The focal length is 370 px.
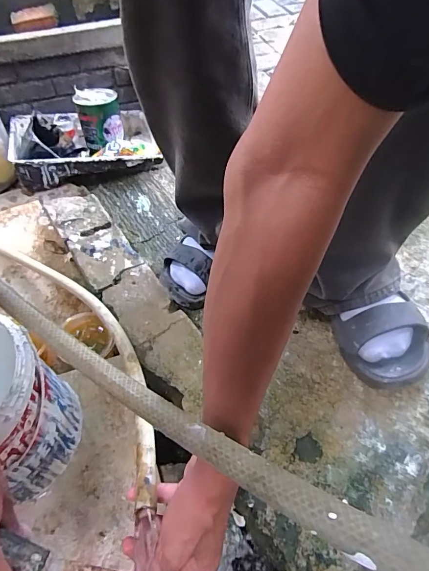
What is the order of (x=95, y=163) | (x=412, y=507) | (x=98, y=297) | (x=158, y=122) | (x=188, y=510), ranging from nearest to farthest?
1. (x=188, y=510)
2. (x=412, y=507)
3. (x=158, y=122)
4. (x=98, y=297)
5. (x=95, y=163)

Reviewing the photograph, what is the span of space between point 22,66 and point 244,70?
0.784 m

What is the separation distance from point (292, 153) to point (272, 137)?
0.014 metres

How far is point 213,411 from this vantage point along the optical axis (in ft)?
0.881

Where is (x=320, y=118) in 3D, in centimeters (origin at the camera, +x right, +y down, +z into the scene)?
(4.8, -7.6, 16.9)

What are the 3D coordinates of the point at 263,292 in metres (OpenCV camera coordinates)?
(0.030, 0.004, 0.225)

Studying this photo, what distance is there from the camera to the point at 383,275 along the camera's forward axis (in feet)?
1.678

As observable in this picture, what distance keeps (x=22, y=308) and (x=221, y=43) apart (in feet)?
1.040

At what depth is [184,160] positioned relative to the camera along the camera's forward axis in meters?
0.483

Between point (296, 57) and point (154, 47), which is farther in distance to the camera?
point (154, 47)

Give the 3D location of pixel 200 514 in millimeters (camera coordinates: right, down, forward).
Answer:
(-11, 183, 291)

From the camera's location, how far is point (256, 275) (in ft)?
0.734

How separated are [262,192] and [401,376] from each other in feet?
1.112

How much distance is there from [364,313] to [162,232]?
45.4cm

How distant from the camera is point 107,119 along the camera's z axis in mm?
900

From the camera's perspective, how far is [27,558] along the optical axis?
278mm

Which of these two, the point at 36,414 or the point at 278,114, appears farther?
the point at 36,414

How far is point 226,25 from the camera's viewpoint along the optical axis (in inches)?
14.48

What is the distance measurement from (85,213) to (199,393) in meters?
0.510

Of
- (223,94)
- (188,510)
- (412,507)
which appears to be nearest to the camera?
(188,510)

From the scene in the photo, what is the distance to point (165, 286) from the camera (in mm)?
611

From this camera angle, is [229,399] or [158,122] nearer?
[229,399]

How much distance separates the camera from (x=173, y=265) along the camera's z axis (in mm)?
647
